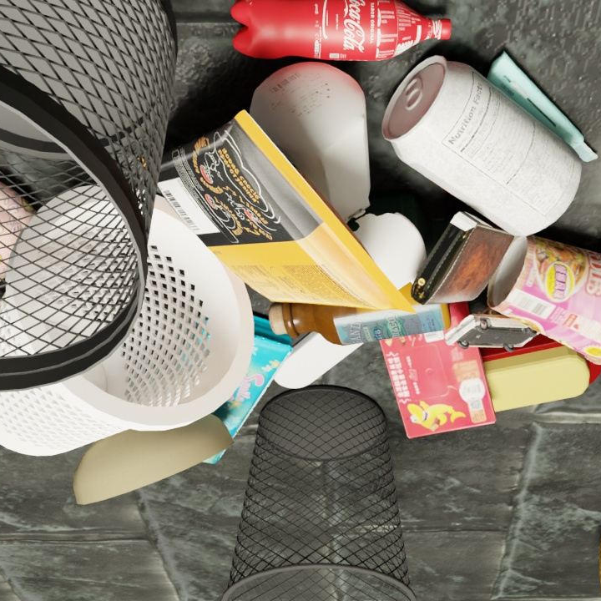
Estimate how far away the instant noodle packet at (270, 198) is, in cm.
53.7
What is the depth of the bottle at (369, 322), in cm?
67.6
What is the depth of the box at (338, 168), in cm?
54.0
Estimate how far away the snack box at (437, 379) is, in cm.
73.2
